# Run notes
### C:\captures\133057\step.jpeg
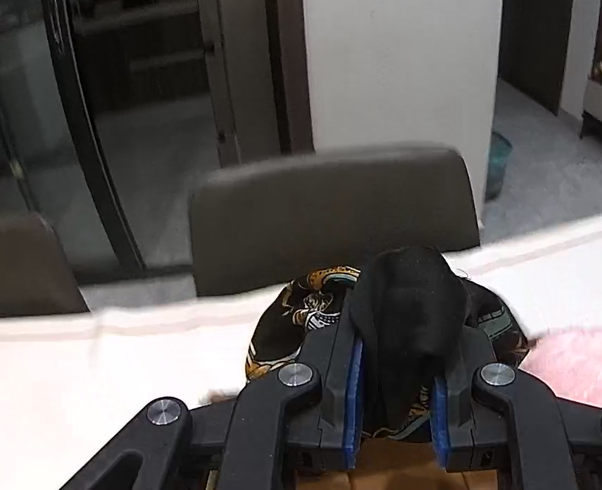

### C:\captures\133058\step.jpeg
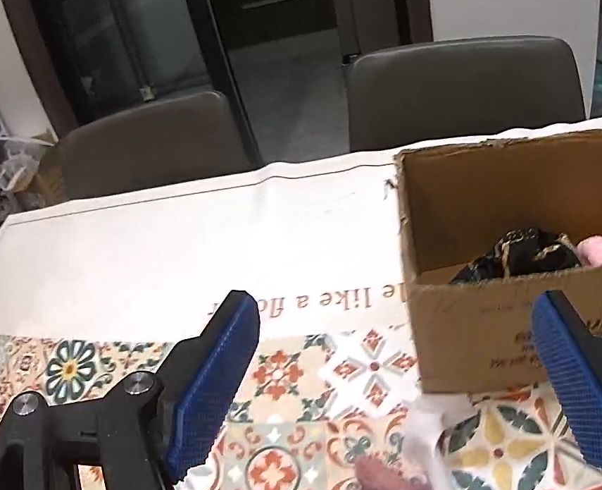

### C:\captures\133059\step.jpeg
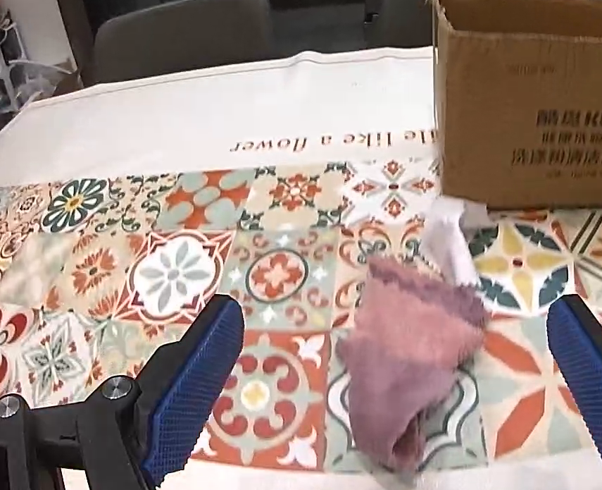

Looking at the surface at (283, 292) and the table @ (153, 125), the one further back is the table @ (153, 125).
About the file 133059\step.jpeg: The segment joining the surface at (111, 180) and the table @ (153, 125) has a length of 12 cm.
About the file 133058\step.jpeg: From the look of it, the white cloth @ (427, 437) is 28 cm from the camera.
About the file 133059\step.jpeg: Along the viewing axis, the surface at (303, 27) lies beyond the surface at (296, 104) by 239 cm.
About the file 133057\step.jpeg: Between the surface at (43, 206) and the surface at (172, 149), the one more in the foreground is the surface at (43, 206).
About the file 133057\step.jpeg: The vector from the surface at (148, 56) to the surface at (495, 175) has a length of 252 cm.
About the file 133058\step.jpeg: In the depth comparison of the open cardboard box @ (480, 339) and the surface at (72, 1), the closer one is the open cardboard box @ (480, 339).
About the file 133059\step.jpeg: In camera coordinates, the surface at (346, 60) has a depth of 61 cm.
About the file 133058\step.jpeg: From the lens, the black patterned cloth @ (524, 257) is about 32 cm away.
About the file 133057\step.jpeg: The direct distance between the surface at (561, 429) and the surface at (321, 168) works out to 49 cm.
